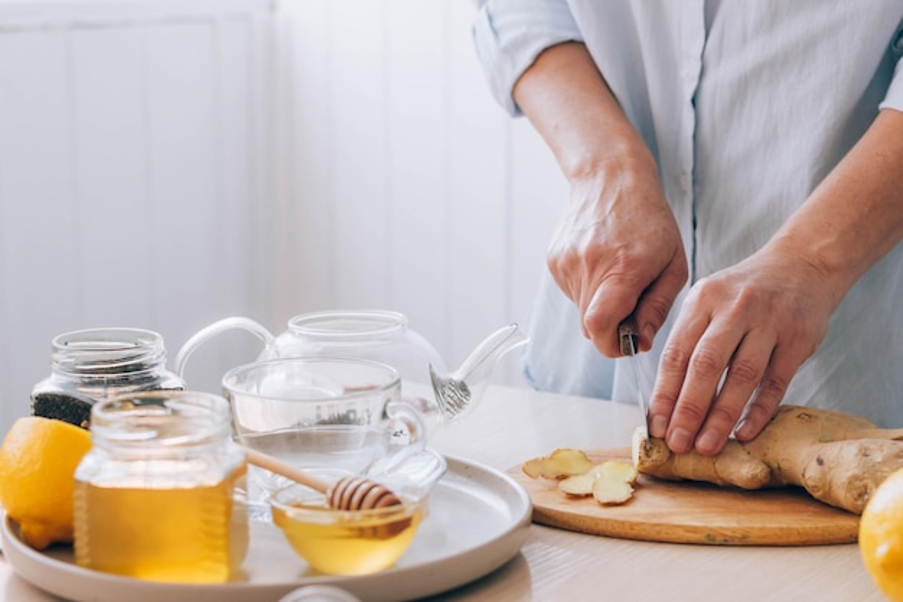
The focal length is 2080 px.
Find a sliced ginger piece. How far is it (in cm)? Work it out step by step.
Location: (558, 464)
Endpoints: (521, 468), (592, 461)
Apparent size = √((592 - 521)² + (468 - 461)²) = 71 px
True size ≈ 4.6 cm
Distance from the camera = focal length × true size / apparent size = 2080 × 4.6 / 71 = 134.8 cm
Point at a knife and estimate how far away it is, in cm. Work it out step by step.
Location: (635, 367)
Endpoints: (625, 321), (648, 436)
Apparent size = √((648 - 625)² + (436 - 321)²) = 117 px
True size ≈ 8.1 cm
Distance from the camera = focal length × true size / apparent size = 2080 × 8.1 / 117 = 144.0 cm
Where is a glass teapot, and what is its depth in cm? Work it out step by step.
Location: (382, 348)
Endpoints: (195, 334), (489, 371)
Apparent size = √((489 - 195)² + (371 - 334)²) = 296 px
True size ≈ 19.4 cm
Distance from the camera = focal length × true size / apparent size = 2080 × 19.4 / 296 = 136.3 cm
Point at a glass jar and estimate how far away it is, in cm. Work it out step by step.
Location: (162, 490)
Endpoints: (157, 391), (166, 581)
Apparent size = √((166 - 157)² + (581 - 391)²) = 190 px
True size ≈ 9.8 cm
Distance from the camera = focal length × true size / apparent size = 2080 × 9.8 / 190 = 107.3 cm
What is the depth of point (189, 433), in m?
1.09
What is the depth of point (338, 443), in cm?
119.6
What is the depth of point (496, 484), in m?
1.28
